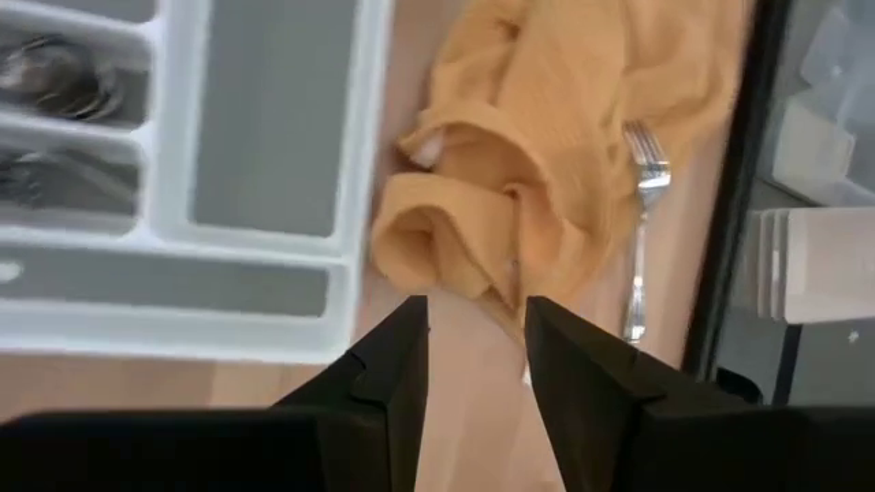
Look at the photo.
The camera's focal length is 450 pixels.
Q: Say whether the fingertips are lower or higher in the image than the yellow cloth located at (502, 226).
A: Lower
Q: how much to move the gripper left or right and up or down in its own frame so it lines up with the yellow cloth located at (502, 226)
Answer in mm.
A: 34mm right, 33mm down
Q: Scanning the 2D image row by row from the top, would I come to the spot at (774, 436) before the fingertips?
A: No
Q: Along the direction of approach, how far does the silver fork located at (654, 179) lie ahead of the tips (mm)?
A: 254mm
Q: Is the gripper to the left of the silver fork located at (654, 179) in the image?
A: Yes
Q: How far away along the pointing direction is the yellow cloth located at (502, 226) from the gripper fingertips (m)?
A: 0.179m
